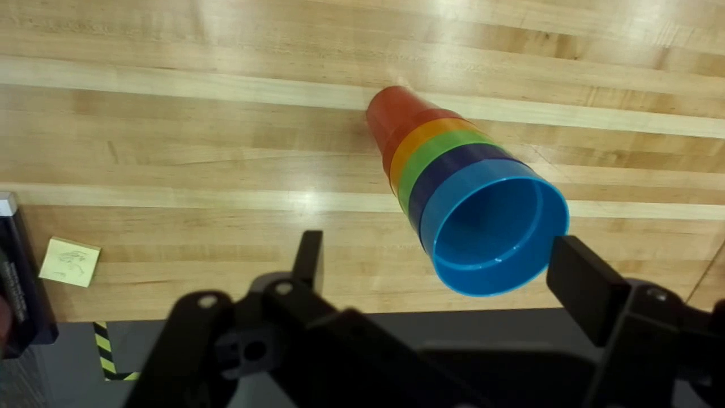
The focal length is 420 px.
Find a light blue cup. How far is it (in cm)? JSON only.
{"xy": [494, 219], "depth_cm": 31.9}
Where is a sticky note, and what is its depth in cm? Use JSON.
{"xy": [71, 256], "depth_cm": 47.8}
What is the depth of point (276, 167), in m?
0.48
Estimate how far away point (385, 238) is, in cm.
55.9
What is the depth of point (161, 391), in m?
0.08
